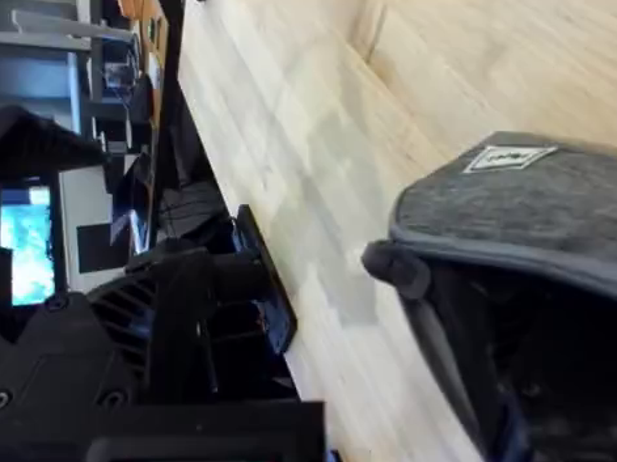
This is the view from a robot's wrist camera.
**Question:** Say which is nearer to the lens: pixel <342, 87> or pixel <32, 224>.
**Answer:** That would be pixel <342, 87>.

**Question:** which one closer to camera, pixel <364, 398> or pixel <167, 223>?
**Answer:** Pretty sure it's pixel <364, 398>.

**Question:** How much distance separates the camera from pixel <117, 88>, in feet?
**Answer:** About 6.2 feet.

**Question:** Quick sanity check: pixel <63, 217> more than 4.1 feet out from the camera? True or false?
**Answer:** True

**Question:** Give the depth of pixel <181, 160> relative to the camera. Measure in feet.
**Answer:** Depth: 9.7 feet.

